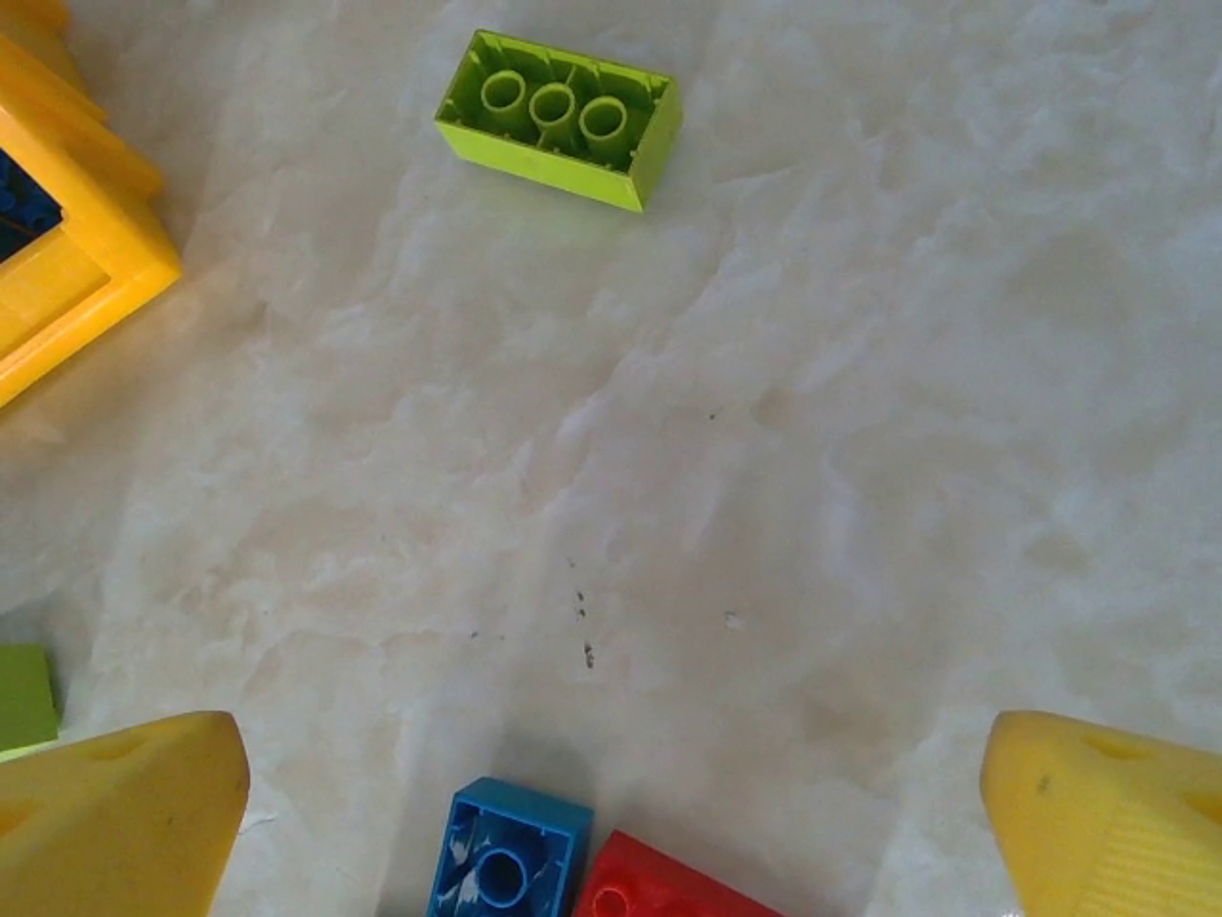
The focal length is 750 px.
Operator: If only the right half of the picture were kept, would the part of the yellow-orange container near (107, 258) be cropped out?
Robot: yes
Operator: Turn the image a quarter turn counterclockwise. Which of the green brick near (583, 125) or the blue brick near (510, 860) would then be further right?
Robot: the blue brick
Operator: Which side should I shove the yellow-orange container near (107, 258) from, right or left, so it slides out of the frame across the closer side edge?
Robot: right
